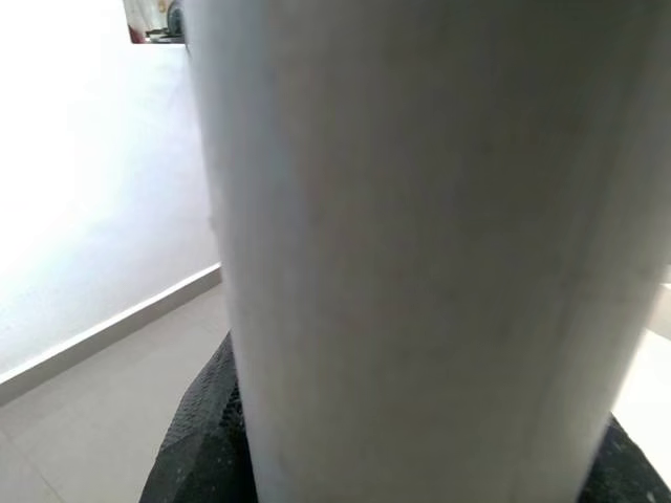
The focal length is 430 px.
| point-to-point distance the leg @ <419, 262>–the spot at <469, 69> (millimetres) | 25 |
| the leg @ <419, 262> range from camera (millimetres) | 56 |
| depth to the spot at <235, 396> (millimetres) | 68 |
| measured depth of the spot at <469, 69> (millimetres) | 53 |
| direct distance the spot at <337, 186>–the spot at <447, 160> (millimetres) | 14 |
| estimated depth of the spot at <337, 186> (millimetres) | 56 |
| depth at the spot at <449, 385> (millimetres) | 59 |
